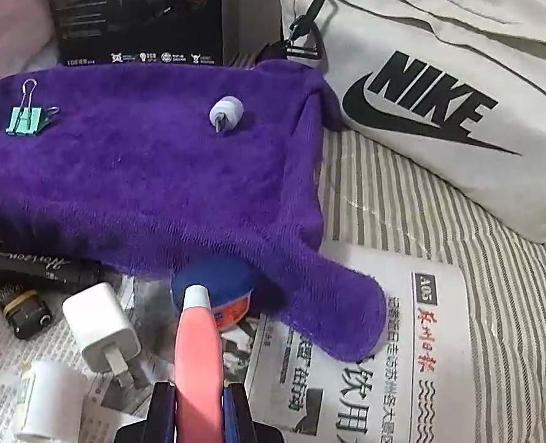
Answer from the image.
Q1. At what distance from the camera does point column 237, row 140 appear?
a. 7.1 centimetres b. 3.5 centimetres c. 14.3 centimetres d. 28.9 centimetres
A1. d. 28.9 centimetres

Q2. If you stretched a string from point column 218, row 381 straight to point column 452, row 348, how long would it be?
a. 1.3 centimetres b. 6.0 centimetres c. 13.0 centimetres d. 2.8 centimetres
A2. c. 13.0 centimetres

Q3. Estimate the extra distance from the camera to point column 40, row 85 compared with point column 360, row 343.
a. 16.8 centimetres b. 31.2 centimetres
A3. a. 16.8 centimetres

